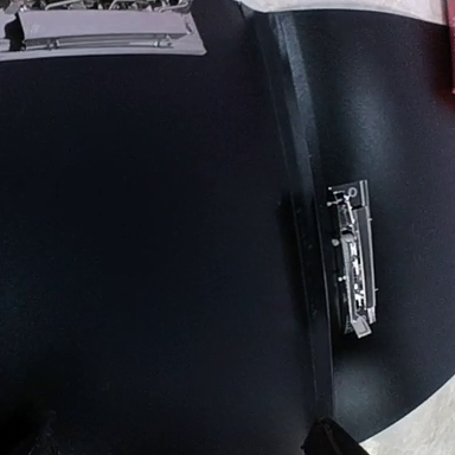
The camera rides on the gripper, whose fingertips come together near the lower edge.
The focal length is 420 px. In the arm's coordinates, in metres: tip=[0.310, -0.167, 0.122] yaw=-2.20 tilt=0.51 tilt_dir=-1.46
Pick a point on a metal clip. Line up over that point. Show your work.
Metal clip: pixel (81, 11)
Spot straight below the gripper: (117, 350)
Offset right in the picture: about -0.008 m
Offset up in the picture: about 0.137 m
Picture right, in the arm's axes = (cos(yaw), sin(yaw)) = (cos(-2.20), sin(-2.20)) = (-0.589, -0.808)
Picture up, in the arm's axes = (-sin(yaw), cos(yaw)) = (0.808, -0.589)
Move = offset right * picture right + offset up * picture up = -0.008 * (-0.589, -0.808) + 0.137 * (0.808, -0.589) = (0.115, -0.074) m
Goal = tip + move = (0.310, -0.167) + (0.115, -0.074) = (0.425, -0.241) m
Distance to move = sqrt(0.115^2 + (-0.074)^2) = 0.137 m
Already lined up (within 0.02 m)? 0.137 >= 0.02, so no
